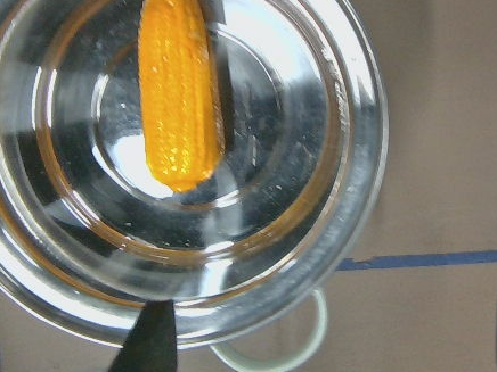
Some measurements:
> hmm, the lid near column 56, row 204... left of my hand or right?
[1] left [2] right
1
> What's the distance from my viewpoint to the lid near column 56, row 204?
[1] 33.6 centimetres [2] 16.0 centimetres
1
